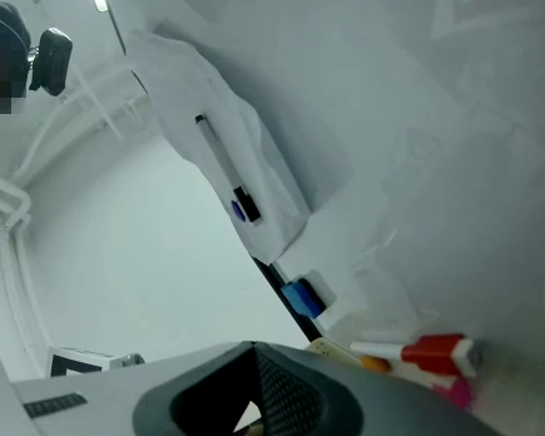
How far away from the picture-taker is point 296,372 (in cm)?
6.3

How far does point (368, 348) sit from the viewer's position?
110 millimetres

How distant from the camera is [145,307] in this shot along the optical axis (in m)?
1.143

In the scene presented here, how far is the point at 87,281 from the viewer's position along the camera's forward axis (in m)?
1.101

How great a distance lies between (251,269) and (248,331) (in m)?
0.470

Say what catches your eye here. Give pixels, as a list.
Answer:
- red-capped marker (436, 356)

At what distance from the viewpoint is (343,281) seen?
4.28 inches

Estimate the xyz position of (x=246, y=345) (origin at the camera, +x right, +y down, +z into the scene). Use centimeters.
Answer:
(-1.4, 7.1, 9.0)

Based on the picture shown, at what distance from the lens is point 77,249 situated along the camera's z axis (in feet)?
3.847

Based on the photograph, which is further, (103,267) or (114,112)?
(114,112)

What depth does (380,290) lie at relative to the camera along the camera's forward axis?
81 millimetres

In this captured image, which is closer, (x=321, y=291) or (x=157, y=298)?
(x=321, y=291)

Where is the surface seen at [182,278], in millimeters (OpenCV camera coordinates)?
(-684, 450, 1284)

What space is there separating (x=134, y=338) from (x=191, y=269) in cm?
72.3

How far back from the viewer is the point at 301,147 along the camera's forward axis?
8.1 centimetres

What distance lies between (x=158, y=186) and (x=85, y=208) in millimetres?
784

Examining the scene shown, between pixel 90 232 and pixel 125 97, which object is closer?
pixel 90 232

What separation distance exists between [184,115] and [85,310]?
6.089 feet
